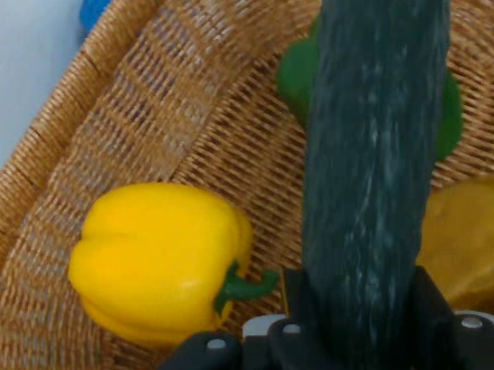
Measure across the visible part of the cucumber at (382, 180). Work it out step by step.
True size: about 3.1 cm
Edge pixels: (305, 173), (430, 185)
Size in pixels = sqrt((430 - 305)^2 + (185 - 173)^2) = 126 px
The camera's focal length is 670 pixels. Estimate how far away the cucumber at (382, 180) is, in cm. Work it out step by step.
Depth = focal length * true size / size in pixels = 670 * 3.1 / 126 = 16.5 cm
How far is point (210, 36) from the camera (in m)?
0.375
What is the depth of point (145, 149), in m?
0.370
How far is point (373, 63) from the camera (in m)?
0.160
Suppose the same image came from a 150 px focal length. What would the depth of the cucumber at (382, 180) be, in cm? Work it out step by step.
Depth = focal length * true size / size in pixels = 150 * 3.1 / 126 = 3.7 cm
